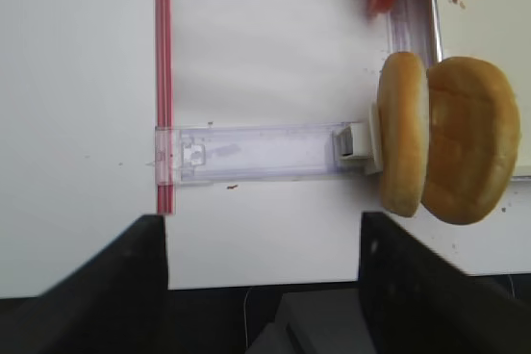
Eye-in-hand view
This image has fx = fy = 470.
(1) In this picture, the bun halves at (447, 136) is left of the gripper or right? Format: JSON
Solution: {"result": "right"}
(2) Advance the TCP 33cm along its approach direction: would it remain short of the bun halves at (447, 136)? Format: JSON
Solution: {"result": false}
